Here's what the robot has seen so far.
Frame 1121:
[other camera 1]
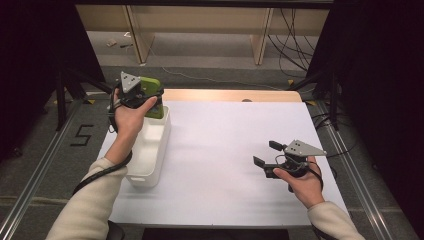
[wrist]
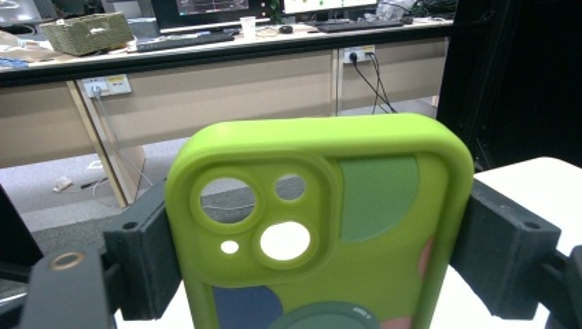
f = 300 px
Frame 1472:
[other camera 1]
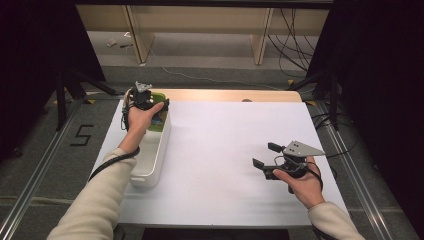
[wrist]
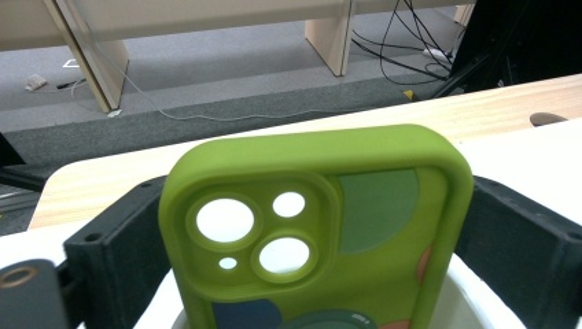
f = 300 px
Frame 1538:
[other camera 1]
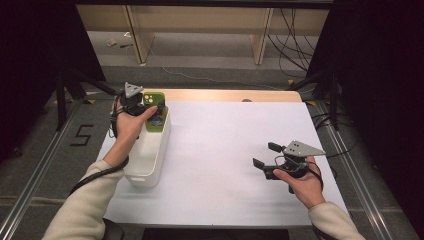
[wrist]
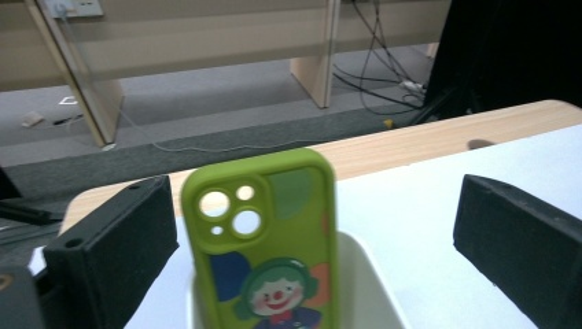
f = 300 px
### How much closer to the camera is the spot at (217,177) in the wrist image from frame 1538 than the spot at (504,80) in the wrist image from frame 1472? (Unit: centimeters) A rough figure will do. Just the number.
107

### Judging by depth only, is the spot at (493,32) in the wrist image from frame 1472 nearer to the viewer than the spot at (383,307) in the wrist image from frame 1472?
Nope

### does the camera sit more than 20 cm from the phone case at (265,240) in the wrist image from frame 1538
Nope

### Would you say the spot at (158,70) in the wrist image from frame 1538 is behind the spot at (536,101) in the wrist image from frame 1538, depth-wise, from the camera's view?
Yep

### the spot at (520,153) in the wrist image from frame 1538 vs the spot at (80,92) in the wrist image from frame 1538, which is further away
spot at (80,92) in the wrist image from frame 1538

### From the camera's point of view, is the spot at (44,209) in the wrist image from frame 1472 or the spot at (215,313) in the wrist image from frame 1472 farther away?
spot at (44,209) in the wrist image from frame 1472

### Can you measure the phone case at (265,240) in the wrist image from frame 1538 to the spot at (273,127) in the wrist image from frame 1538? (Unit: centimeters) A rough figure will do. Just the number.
152

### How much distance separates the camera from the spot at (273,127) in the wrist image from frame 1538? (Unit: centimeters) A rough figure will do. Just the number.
165

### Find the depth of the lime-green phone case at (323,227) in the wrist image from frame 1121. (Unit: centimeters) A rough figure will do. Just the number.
8

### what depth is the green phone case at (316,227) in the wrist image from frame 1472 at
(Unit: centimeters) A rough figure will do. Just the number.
7

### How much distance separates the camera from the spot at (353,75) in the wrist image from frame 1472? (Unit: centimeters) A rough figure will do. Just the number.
167

